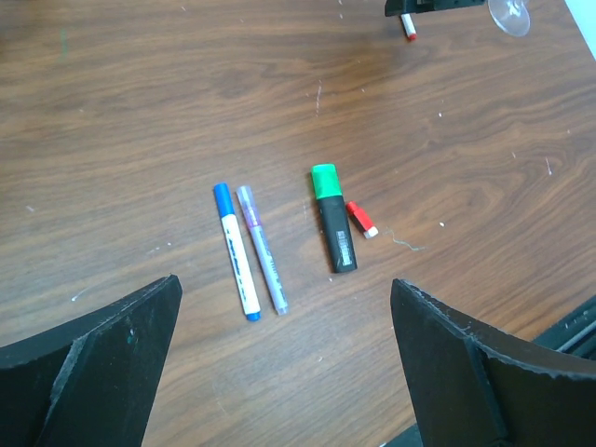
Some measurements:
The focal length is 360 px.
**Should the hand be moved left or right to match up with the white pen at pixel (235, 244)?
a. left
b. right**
a

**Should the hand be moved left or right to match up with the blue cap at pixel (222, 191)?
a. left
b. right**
a

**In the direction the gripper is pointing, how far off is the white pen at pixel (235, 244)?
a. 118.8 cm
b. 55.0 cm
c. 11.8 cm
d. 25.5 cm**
c

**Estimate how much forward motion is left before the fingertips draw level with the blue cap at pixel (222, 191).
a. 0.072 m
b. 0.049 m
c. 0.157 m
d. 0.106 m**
c

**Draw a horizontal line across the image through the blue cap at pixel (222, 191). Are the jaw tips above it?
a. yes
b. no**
b

